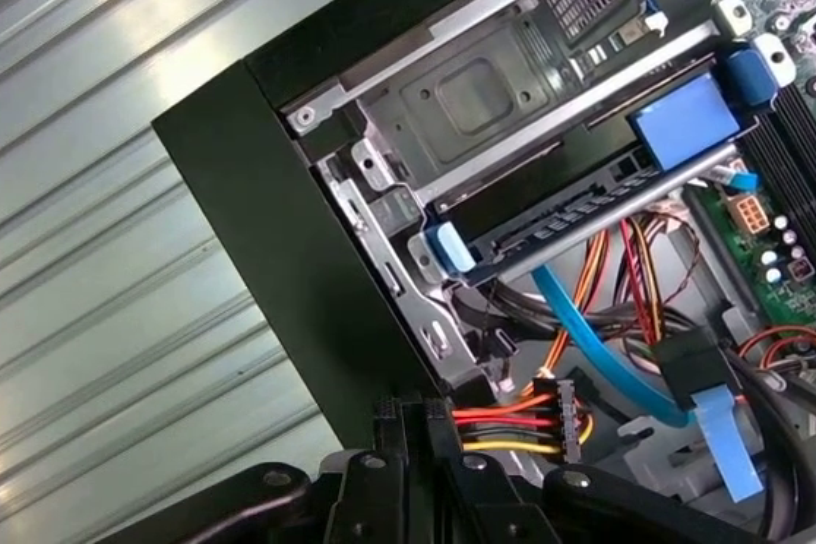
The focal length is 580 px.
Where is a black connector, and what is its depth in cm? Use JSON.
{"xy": [692, 361], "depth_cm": 13.5}
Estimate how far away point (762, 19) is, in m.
0.309
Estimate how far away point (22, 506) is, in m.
0.381
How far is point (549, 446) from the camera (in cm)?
17.6
